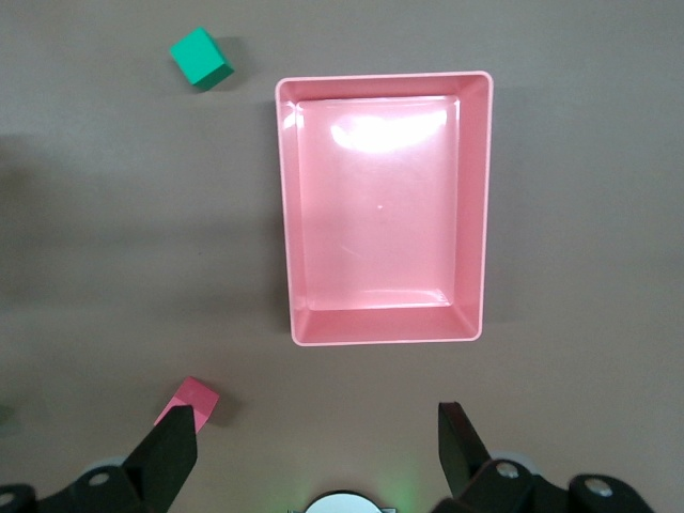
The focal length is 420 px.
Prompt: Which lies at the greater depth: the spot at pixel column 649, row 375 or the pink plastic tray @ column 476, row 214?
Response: the spot at pixel column 649, row 375

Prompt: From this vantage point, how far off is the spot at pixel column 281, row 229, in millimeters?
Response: 592 millimeters

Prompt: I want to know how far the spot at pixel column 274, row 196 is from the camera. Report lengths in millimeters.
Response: 581 millimeters

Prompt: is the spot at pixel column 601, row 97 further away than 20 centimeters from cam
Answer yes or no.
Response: yes

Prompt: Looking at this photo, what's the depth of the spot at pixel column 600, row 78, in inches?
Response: 21.1 inches

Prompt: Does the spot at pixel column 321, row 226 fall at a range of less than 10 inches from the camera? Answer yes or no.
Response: no

